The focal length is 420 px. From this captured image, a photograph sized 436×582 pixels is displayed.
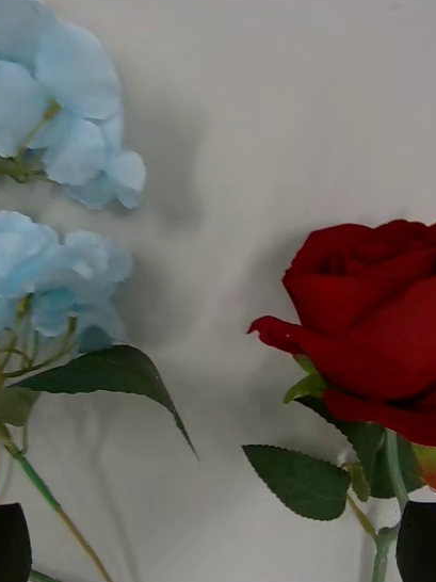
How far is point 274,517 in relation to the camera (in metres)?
0.21

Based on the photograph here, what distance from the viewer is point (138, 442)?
223mm

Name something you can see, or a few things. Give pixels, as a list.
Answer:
- large leaf (102, 372)

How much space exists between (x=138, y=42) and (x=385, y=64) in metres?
0.11

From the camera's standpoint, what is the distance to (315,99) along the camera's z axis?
189 mm

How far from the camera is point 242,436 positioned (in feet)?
0.69

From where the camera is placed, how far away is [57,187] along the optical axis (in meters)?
0.22

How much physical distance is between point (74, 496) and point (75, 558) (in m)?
0.04

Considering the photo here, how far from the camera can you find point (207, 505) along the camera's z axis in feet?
0.72

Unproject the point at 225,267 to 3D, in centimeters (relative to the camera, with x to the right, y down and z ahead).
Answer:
(0.3, -1.1, 20.4)

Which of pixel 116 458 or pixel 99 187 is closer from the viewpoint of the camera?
pixel 99 187

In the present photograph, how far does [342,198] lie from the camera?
190 mm

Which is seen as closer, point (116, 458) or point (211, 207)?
point (211, 207)

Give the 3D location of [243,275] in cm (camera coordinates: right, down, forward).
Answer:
(1.2, -0.7, 20.2)

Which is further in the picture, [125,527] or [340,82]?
[125,527]

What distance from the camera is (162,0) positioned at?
0.648 feet

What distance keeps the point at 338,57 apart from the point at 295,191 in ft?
0.19

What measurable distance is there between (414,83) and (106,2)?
14.7 cm
